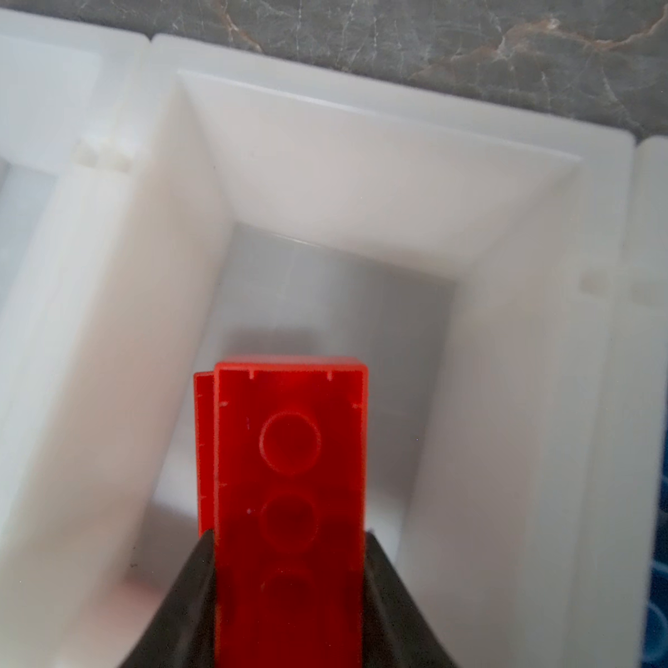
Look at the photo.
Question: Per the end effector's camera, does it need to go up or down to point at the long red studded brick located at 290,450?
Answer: up

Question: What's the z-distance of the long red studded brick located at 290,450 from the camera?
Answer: 7.3 centimetres

